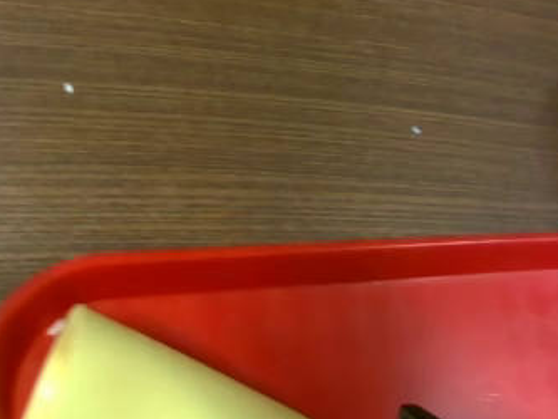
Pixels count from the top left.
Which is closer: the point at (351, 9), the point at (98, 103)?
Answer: The point at (98, 103)
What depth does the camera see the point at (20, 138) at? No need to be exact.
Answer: 20 centimetres
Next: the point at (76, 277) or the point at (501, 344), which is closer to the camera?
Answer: The point at (76, 277)
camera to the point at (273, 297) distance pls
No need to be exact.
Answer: 22 centimetres
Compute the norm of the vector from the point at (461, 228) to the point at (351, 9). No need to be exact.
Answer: 12 centimetres
